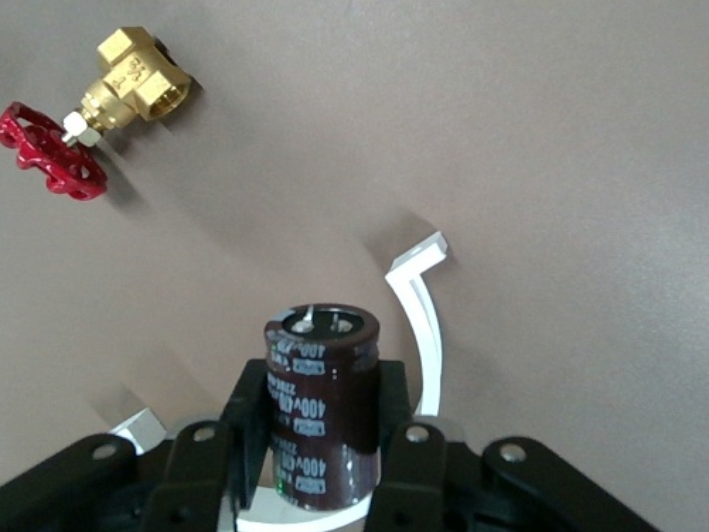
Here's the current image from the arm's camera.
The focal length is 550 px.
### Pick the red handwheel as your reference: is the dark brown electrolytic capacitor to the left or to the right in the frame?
Right

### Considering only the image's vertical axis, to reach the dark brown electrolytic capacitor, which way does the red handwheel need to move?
Down

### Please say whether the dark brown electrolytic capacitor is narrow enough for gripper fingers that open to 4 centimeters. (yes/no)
Yes

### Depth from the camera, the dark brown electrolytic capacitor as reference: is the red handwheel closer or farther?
Farther

